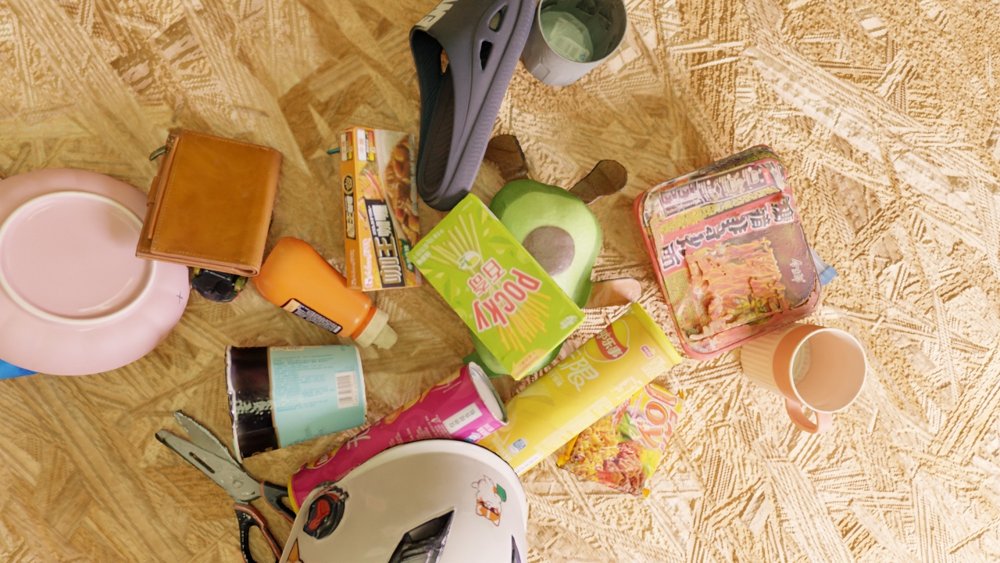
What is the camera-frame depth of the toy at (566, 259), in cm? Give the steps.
Opposite edges: (503, 134), (503, 375)
True size parallel to the image plane ≈ 23.7 cm
Apparent size = 375 - 134 = 241 px
Focal length ≈ 720 px
Depth = focal length · true size / apparent size = 720 · 23.7 / 241 = 70.8 cm
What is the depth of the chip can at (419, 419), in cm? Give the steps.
Opposite edges: (292, 511), (494, 390)
True size parallel to the image plane ≈ 22.5 cm
Apparent size = √((494 - 292)² + (511 - 390)²) = 235 px
Depth = focal length · true size / apparent size = 720 · 22.5 / 235 = 68.9 cm
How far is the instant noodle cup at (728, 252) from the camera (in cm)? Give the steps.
Opposite edges: (696, 169), (761, 336)
True size parallel to the image plane ≈ 18.5 cm
Apparent size = √((761 - 696)² + (336 - 169)²) = 179 px
Depth = focal length · true size / apparent size = 720 · 18.5 / 179 = 74.4 cm
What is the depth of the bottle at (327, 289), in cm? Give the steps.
Opposite edges: (266, 256), (395, 342)
True size parallel to the image plane ≈ 15.1 cm
Apparent size = √((395 - 266)² + (342 - 256)²) = 155 px
Depth = focal length · true size / apparent size = 720 · 15.1 / 155 = 70.1 cm
